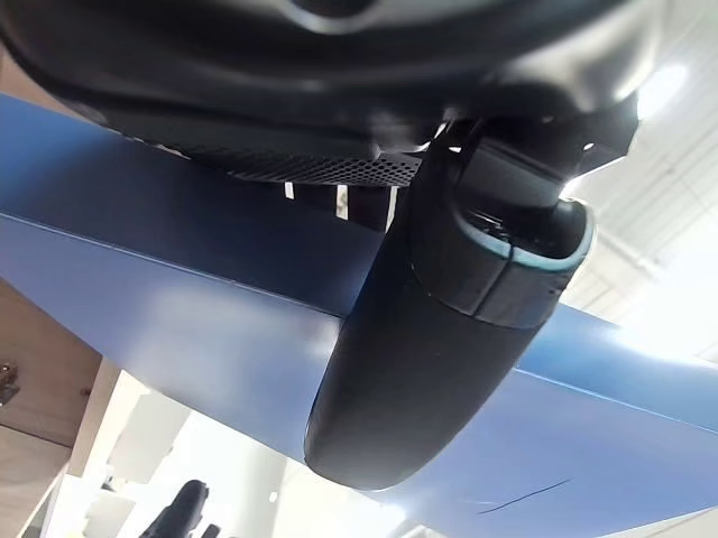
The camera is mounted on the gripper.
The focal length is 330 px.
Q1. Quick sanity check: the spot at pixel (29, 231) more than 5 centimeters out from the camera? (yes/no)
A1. Yes

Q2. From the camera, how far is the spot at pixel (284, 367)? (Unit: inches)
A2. 4.7

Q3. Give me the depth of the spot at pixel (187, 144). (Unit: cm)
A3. 6.0

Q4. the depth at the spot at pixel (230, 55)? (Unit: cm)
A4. 4.0

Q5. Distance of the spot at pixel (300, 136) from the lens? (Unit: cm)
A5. 5.7

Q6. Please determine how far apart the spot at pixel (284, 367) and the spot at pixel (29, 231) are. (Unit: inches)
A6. 3.4

